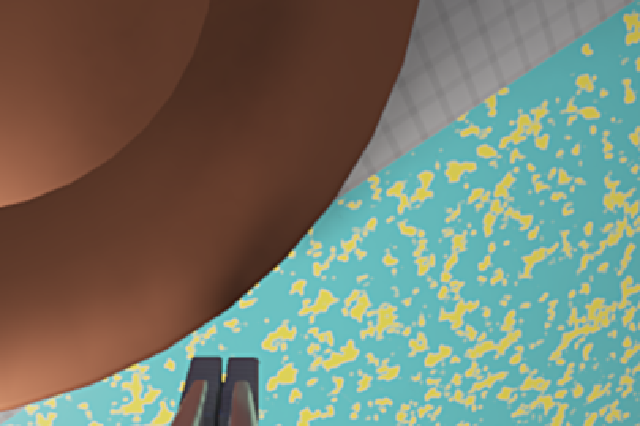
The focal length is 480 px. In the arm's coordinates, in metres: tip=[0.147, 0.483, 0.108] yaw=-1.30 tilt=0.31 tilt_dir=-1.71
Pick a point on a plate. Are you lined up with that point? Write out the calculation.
Plate: pixel (52, 70)
Where the gripper would land: (201, 302)
Offset right in the image ≈ -0.038 m
Offset up in the image ≈ 0.080 m
Image right, in the arm's axes = (cos(yaw), sin(yaw)) = (cos(-1.30), sin(-1.30)) = (0.267, -0.964)
Image up, in the arm's axes = (-sin(yaw), cos(yaw)) = (0.964, 0.267)
Move = offset right × image right + offset up × image up = -0.038 × (0.267, -0.964) + 0.080 × (0.964, 0.267) = (0.067, 0.058) m
New position = tip + move = (0.147, 0.483) + (0.067, 0.058) = (0.214, 0.541) m
Distance to move = √(0.067² + 0.058²) = 0.089 m
Lined up (within 0.02 m)? 0.089 ≥ 0.02, so no
